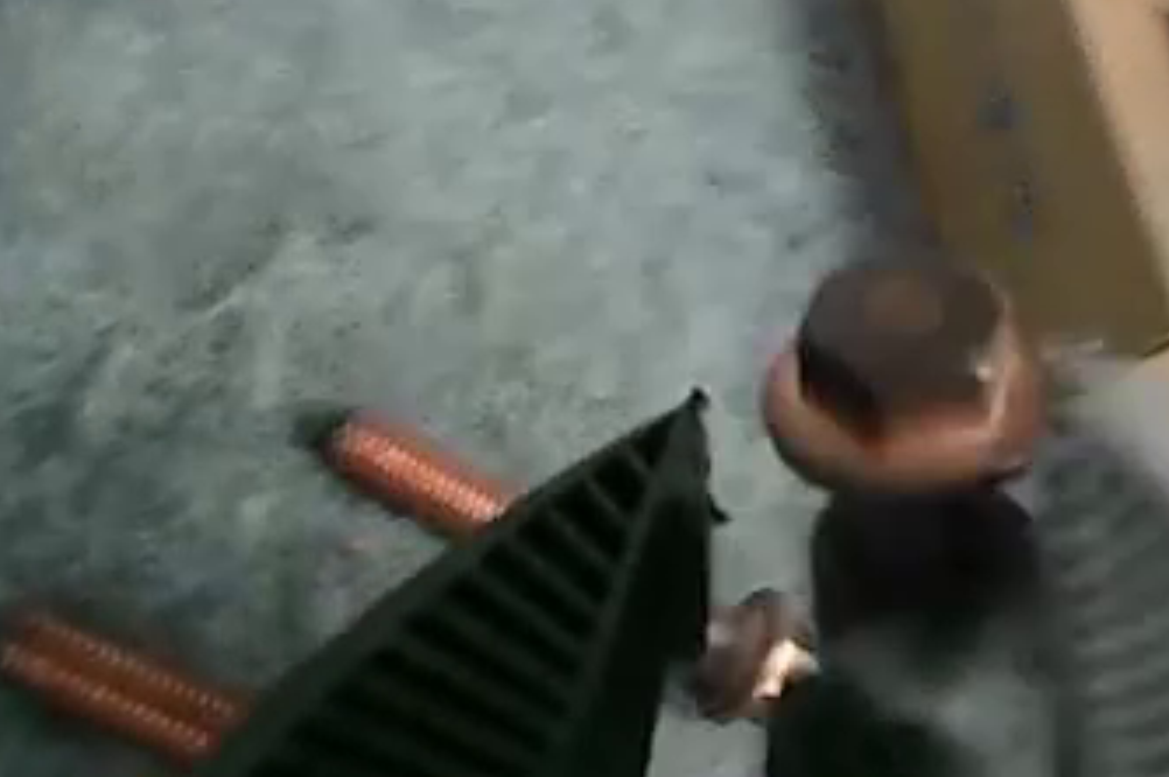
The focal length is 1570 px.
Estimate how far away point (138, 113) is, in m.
0.218
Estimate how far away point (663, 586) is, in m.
0.117
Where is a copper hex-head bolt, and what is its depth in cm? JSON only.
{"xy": [904, 386], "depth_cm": 10.7}
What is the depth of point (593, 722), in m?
0.098
